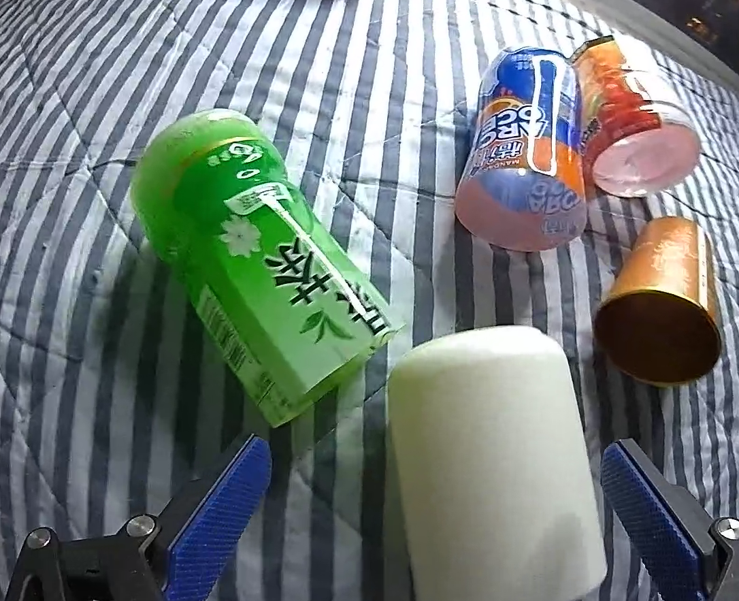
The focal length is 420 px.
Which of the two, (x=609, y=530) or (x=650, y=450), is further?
(x=650, y=450)

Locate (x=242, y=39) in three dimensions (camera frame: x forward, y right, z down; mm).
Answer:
(257, -101, -190)

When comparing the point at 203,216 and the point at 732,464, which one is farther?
the point at 732,464

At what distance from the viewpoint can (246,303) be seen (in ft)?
0.452

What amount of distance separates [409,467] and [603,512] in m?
0.133

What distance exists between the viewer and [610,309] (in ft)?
0.685

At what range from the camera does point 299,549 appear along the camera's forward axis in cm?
15.9

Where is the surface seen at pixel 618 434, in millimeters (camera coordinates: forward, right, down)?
(201, 141, 78)

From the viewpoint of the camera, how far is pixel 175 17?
0.850ft

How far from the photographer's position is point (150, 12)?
25.9 centimetres

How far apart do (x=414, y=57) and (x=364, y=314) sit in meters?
0.234

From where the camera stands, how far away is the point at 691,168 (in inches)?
8.76

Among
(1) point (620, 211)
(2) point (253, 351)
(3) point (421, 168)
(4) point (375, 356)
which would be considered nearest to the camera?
(2) point (253, 351)

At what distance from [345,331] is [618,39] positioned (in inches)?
11.28

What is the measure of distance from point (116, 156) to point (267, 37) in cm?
13.8

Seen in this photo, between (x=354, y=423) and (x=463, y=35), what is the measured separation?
12.49 inches

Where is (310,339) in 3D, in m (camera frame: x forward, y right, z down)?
(0.135, -0.019, 0.012)

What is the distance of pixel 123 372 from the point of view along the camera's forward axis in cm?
17.2

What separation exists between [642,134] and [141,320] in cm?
29.5

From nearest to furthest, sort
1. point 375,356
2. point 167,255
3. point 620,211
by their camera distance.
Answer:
point 167,255 → point 375,356 → point 620,211

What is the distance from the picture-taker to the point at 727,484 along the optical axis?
0.652 feet

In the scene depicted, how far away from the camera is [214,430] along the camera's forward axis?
171 mm
